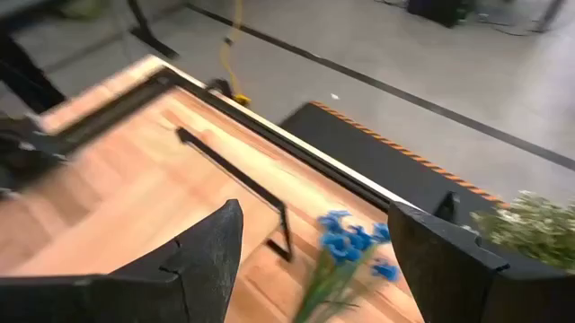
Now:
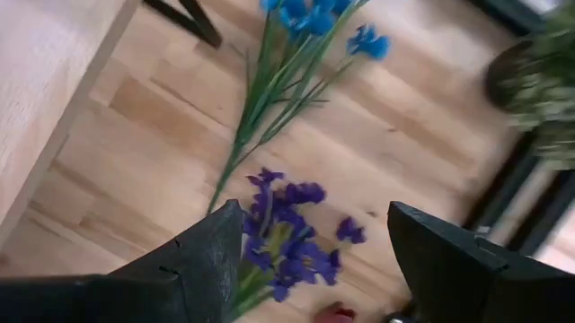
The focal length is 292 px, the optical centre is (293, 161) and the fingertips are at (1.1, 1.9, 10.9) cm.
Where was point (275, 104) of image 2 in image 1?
[323, 303]
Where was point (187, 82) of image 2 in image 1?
[268, 283]
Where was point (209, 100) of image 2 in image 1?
[279, 295]
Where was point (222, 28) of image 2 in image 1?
[296, 252]
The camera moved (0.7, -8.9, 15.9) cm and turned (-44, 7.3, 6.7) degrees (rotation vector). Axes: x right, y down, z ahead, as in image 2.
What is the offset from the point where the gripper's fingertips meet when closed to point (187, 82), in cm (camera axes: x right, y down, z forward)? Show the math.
Same point in image 1: (268, 283)
Lens distortion: small
With the camera's turn undone = (268, 283) rotated by (44, -7.3, -6.7) degrees = (229, 52)
Parallax in x = 229 - 187 = 42 px
Pixels from centre = 229 - 293 = -64 px
Depth = (focal length × move right - pixels from centre × move ahead) / parallax = (292 × 0.7 - (-64) × 15.9) / 42 = (204.4 - (-1017.6)) / 42 = 1222 / 42 = 29.1 cm
Right of the camera = (x - centre x) × depth / focal length = (187 - 293) × 29.1 / 292 = -10.6 cm
Down from the camera = (y - centre y) × depth / focal length = (82 - 161) × 29.1 / 292 = -7.9 cm
From the fingertips = (right, down, depth) - fingertips = (-10.6, -7.9, 29.1) - (1.1, 1.9, 10.9) = (-11.7, -9.8, 18.2) cm
Would closing now pinch that exact spot? no
